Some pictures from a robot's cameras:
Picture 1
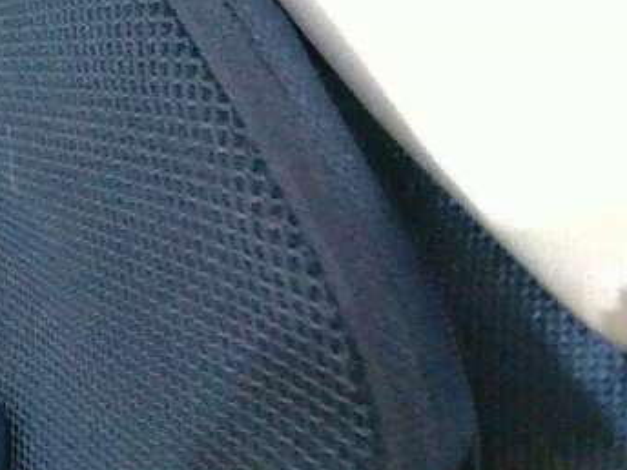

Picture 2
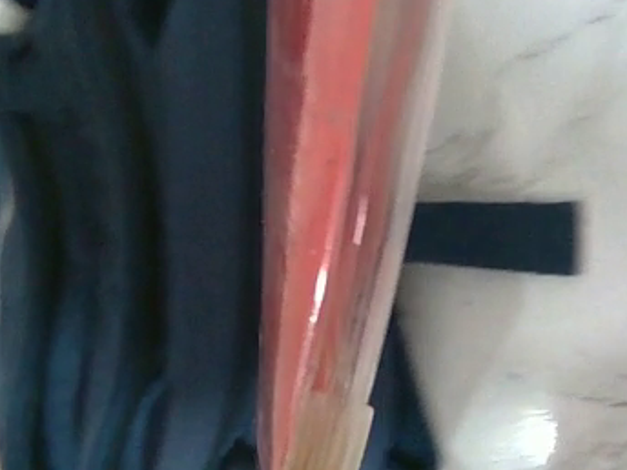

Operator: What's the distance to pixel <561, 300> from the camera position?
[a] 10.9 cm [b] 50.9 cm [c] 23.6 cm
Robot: c
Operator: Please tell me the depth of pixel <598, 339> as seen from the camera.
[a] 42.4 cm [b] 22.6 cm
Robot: b
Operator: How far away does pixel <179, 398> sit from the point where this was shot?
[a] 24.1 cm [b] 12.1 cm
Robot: a
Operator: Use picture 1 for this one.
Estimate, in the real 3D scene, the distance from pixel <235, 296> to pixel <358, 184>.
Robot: 1.8 cm.
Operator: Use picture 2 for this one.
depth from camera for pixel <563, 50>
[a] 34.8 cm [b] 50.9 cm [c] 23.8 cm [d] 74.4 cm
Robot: c
